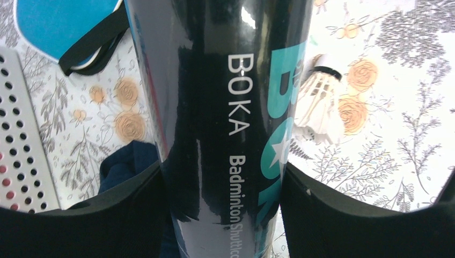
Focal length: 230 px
The separation between the fingertips and the white cap measures 13 centimeters.
The tube sits 10 centimeters from the gripper's fingertips.
